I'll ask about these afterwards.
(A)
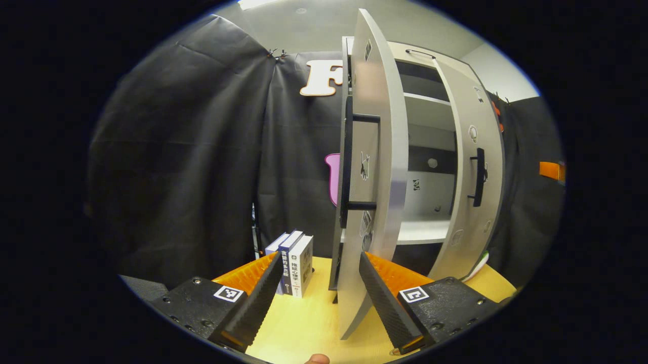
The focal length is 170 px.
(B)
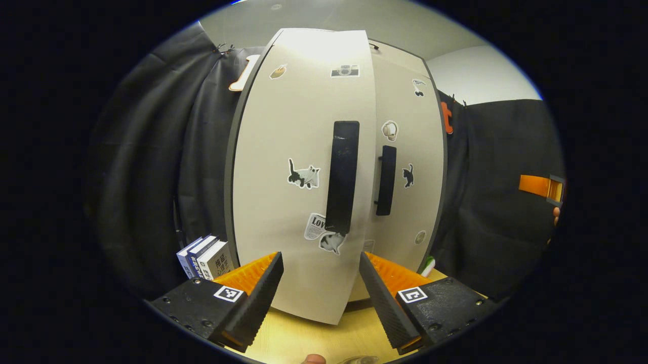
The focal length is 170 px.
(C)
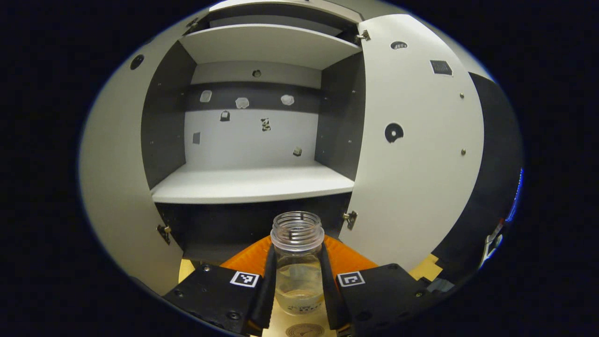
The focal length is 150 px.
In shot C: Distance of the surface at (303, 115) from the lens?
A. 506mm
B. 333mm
A.

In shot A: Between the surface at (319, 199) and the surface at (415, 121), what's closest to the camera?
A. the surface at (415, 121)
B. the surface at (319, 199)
A.

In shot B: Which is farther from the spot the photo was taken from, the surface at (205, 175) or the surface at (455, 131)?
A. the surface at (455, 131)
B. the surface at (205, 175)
A.

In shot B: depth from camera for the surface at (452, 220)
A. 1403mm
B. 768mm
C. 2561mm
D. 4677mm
B.

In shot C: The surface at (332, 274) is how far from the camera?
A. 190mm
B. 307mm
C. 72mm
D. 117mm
C.

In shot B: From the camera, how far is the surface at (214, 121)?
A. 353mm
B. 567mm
B.

